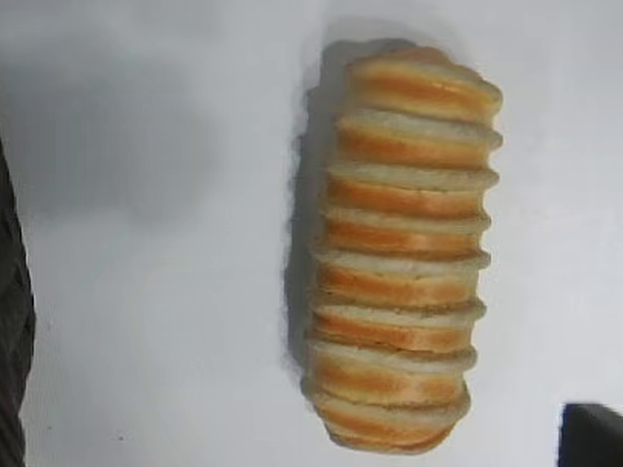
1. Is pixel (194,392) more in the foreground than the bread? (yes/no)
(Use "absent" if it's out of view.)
No
